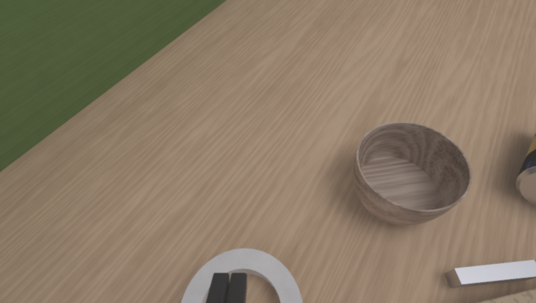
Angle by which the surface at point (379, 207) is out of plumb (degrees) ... 4 degrees
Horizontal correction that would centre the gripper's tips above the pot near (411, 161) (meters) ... 0.20 metres
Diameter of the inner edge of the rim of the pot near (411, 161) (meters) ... 0.11 metres
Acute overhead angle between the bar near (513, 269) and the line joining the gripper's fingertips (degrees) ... 5 degrees
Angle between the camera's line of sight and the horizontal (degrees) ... 54 degrees
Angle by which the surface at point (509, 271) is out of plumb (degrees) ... 90 degrees
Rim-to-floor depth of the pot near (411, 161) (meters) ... 0.06 metres
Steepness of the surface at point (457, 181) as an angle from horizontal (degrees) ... 86 degrees
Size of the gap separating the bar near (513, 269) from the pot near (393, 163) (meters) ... 0.05 metres
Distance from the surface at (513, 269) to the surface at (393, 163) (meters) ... 0.15 metres
